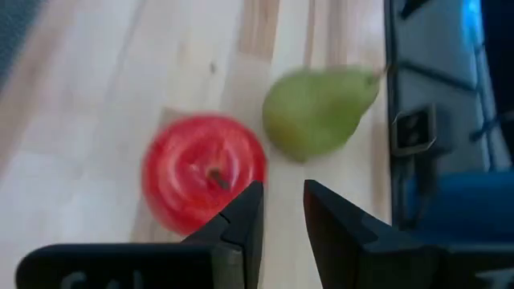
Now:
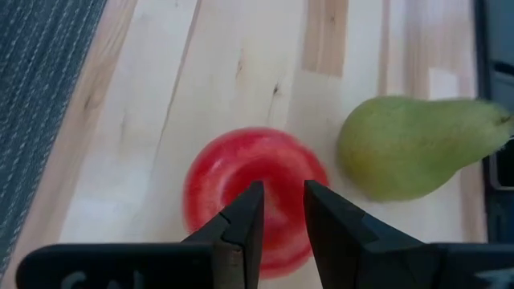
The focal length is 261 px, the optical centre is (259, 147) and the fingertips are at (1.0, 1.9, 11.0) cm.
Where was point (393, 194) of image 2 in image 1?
[308, 153]
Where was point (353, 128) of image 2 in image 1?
[273, 100]
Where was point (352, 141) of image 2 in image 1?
[272, 110]
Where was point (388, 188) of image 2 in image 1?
[303, 148]
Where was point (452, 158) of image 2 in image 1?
[342, 116]
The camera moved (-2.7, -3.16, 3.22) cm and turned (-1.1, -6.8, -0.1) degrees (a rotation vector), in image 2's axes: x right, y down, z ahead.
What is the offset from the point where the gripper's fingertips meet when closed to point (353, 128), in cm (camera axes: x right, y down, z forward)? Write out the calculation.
Same point in image 1: (273, 100)
Lens distortion: small
Corrected for the turn = (273, 100) rotated by (1.1, 6.8, 0.1) degrees = (305, 94)
Parallax in x = 305 - 353 = -48 px
Pixels from centre = 305 - 259 = 46 px
Depth = (focal length * move right - pixels from centre * move ahead) / parallax = (261 * (-2.7) - 46 * 3.22) / (-48) = (-704.7 - 148.12) / (-48) = -852.82 / (-48) = 17.8 cm
Right of the camera = (x - centre x) * depth / focal length = (353 - 259) * 17.8 / 261 = 6.4 cm
Down from the camera = (y - centre y) * depth / focal length = (128 - 147) * 17.8 / 261 = -1.3 cm
Offset = (right, down, depth) - fingertips = (6.4, -1.3, 17.8) - (1.0, 1.9, 11.0) = (5.4, -3.2, 6.8) cm
Between the fingers? no
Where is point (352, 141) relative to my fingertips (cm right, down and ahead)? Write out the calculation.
Same point in image 1: (272, 110)
Lens distortion: small
Corrected for the turn = (272, 110) rotated by (1.1, 6.8, 0.1) degrees = (304, 104)
Parallax in x = 304 - 352 = -48 px
Pixels from centre = 304 - 259 = 45 px
Depth = (focal length * move right - pixels from centre * move ahead) / parallax = (261 * (-2.7) - 45 * 3.22) / (-48) = (-704.7 - 144.9) / (-48) = -849.6 / (-48) = 17.7 cm
Right of the camera = (x - centre x) * depth / focal length = (352 - 259) * 17.7 / 261 = 6.3 cm
Down from the camera = (y - centre y) * depth / focal length = (141 - 147) * 17.7 / 261 = -0.4 cm
Offset = (right, down, depth) - fingertips = (6.3, -0.4, 17.7) - (1.0, 1.9, 11.0) = (5.3, -2.3, 6.7) cm
Between the fingers? no
